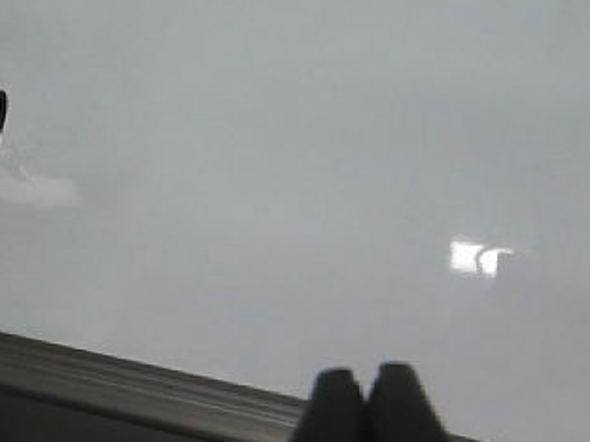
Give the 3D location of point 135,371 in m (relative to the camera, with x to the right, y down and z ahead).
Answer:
(-0.054, 0.051, 0.326)

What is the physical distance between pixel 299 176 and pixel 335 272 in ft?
0.112

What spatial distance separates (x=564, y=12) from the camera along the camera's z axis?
0.280 m

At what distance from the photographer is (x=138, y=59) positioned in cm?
32.3

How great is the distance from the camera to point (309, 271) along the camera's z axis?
30.8cm

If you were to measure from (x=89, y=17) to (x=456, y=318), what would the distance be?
163 mm

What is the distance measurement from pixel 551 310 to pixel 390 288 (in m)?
0.051

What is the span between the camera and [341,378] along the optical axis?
0.347 feet

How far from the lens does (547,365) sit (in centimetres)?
28.6

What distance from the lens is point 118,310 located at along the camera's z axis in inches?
12.93

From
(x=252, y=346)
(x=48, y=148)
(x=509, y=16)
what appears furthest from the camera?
(x=48, y=148)

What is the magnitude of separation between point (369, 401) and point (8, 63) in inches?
10.61

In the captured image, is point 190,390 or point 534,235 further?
point 190,390

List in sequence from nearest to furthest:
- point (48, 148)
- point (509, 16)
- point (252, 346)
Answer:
point (509, 16) → point (252, 346) → point (48, 148)

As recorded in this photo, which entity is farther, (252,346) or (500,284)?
(252,346)

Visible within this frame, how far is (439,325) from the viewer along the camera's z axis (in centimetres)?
29.6

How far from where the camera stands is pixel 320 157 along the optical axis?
1.002 ft

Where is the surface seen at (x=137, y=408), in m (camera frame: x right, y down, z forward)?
(-0.053, 0.063, 0.322)

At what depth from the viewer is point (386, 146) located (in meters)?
0.298

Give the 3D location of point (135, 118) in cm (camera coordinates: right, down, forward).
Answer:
(-5.5, -3.6, 32.5)

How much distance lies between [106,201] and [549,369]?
0.525 ft

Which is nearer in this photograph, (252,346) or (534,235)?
(534,235)

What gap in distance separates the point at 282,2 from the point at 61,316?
13.4 cm
